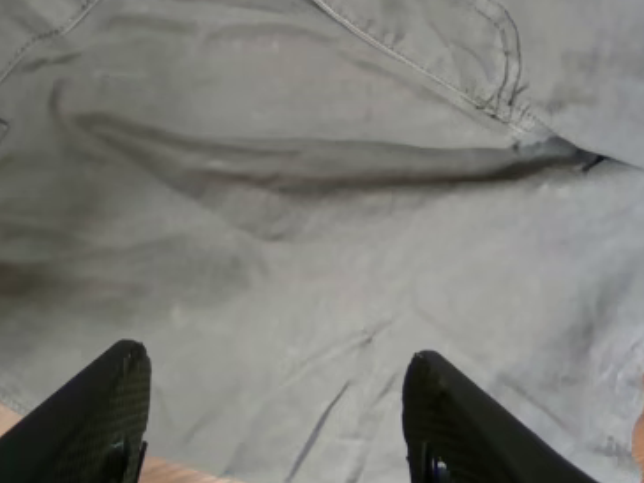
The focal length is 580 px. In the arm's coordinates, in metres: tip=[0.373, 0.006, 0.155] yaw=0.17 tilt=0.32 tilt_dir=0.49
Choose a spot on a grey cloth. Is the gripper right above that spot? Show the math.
Grey cloth: at (214, 134)
Going straight down, the gripper lands at: (161, 118)
Offset right in the picture ≈ 0.023 m
Offset up in the picture ≈ -0.009 m
Picture right, in the arm's axes = (cos(yaw), sin(yaw)) = (cos(0.17), sin(0.17)) = (0.986, 0.169)
Picture up, in the arm's axes = (-sin(yaw), cos(yaw)) = (-0.169, 0.986)
Move = offset right × picture right + offset up × picture up = 0.023 × (0.986, 0.169) + (-0.009) × (-0.169, 0.986) = (0.024, -0.005) m
Goal = tip + move = (0.373, 0.006) + (0.024, -0.005) = (0.397, 0.001) m
Distance to move = √(0.024² + (-0.005)²) = 0.025 m
Lined up (within 0.02 m)? 0.025 ≥ 0.02, so no
